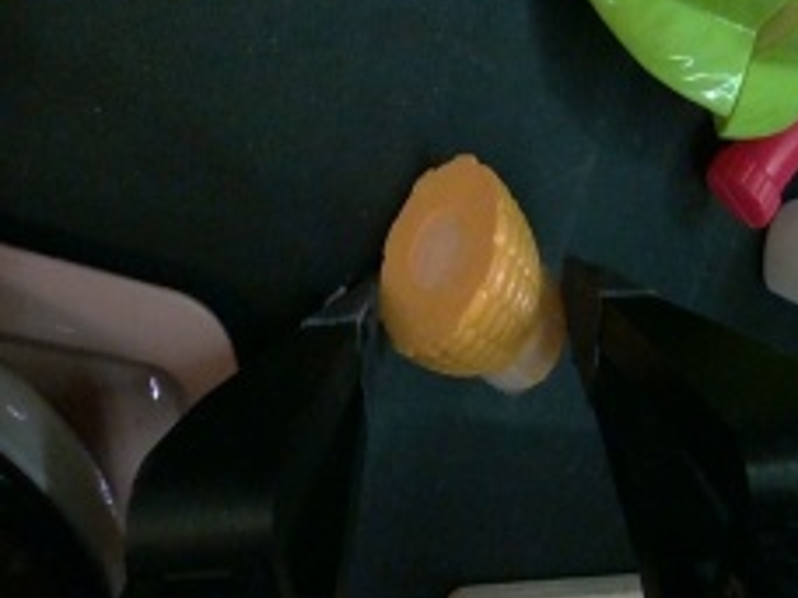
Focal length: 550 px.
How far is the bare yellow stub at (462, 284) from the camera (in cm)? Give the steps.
Physical size ≈ 3.9 cm
Edge pixels: (382, 320), (536, 252)
Size in pixels = √((536 - 382)² + (320 - 252)²) = 168 px
Distance from the camera = focal length · physical size / size in pixels = 550 · 3.9 / 168 = 12.8 cm
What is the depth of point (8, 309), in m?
0.108
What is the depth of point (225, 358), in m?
0.127
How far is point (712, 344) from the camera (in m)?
0.095
